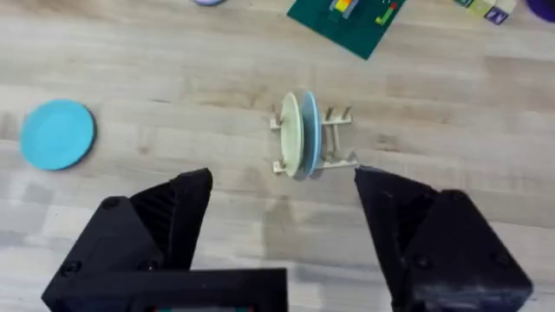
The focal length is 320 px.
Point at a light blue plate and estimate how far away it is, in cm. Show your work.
Pixel: (58, 126)
Edges: (22, 134), (94, 134)
Span in the image = 94 - 22 = 72 px
Actual span ≈ 11.6 cm
Distance from the camera = focal length * actual span / span in the image = 320 * 11.6 / 72 = 51.6 cm
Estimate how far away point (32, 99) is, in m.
0.521
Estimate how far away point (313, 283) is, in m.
0.453
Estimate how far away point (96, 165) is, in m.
0.495
